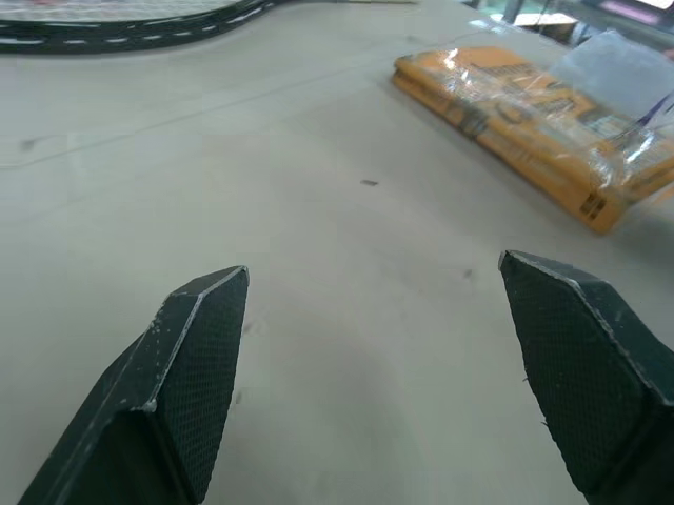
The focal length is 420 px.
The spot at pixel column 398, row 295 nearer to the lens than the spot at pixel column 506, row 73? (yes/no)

yes

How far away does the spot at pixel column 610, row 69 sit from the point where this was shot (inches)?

18.7 inches

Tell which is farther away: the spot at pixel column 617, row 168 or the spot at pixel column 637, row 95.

the spot at pixel column 637, row 95

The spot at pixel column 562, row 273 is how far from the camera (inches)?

3.1 inches

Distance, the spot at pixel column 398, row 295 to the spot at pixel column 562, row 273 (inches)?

4.6 inches

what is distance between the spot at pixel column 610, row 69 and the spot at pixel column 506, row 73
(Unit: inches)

6.8 inches

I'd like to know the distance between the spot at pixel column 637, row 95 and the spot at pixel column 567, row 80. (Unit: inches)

3.0 inches

